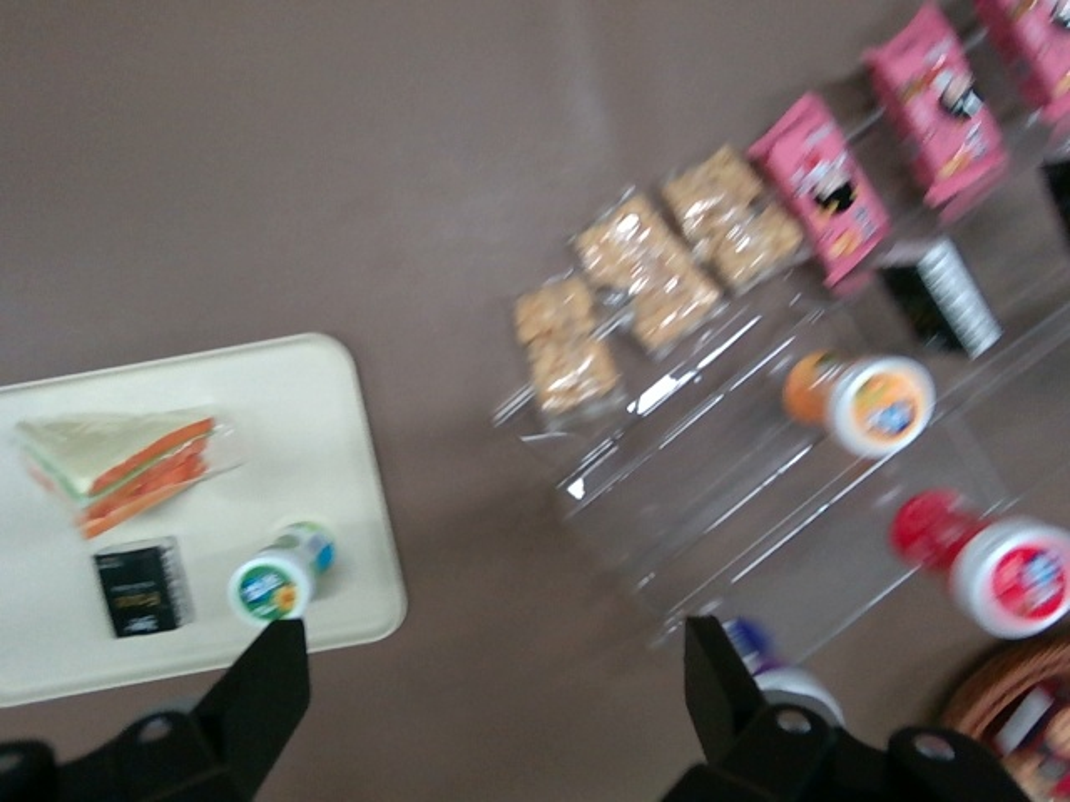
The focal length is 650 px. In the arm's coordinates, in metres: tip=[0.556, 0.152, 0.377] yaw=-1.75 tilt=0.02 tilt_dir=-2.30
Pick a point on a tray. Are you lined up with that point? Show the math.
Tray: pixel (336, 416)
Where the gripper would land: (523, 401)
Error right in the picture ~ -0.153 m
Error up in the picture ~ -0.007 m
Picture right, in the arm's axes = (cos(yaw), sin(yaw)) = (cos(-1.75), sin(-1.75)) = (-0.178, -0.984)
Picture up, in the arm's axes = (-sin(yaw), cos(yaw)) = (0.984, -0.178)
Move = error right * picture right + error up * picture up = -0.153 * (-0.178, -0.984) + (-0.007) * (0.984, -0.178) = (0.020, 0.152) m
Target = tip + move = (0.556, 0.152) + (0.020, 0.152) = (0.576, 0.304) m
Length of the move = sqrt(0.020**2 + 0.152**2) = 0.153 m
Lined up (within 0.02 m)? 0.153 >= 0.02, so no
